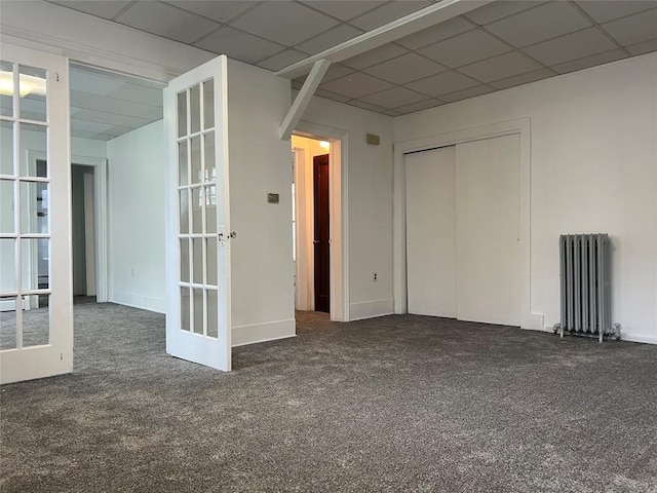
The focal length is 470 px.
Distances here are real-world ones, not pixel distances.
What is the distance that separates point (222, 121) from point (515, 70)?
286 centimetres

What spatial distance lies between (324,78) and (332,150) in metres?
1.02

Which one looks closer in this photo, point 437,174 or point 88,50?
point 88,50

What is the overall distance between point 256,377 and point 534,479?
181 centimetres

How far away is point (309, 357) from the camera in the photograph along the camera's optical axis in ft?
11.7

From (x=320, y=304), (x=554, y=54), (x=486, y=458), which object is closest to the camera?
(x=486, y=458)

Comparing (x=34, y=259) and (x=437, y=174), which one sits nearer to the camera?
(x=34, y=259)

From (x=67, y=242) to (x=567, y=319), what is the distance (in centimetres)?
417

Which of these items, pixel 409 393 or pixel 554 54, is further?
pixel 554 54

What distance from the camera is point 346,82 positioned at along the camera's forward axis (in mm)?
4676

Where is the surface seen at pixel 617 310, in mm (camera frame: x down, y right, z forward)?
(572, 2576, 4199)

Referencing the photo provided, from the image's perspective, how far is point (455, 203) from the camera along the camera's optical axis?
548 cm

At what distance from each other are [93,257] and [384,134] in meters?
5.54

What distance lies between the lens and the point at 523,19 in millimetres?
3385

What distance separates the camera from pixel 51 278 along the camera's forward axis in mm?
3105

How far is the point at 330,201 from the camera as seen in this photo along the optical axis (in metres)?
5.46

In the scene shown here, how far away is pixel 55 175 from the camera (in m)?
3.13

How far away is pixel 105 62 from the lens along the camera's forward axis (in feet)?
11.0

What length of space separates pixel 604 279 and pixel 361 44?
2.89 meters

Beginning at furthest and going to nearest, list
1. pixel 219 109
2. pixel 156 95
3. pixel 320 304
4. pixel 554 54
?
1. pixel 320 304
2. pixel 156 95
3. pixel 554 54
4. pixel 219 109

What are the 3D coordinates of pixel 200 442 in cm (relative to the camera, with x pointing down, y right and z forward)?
(84, -55, 203)

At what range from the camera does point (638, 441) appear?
6.63 feet

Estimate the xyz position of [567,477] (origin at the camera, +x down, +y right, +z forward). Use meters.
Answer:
(0.84, 0.87, 1.72)
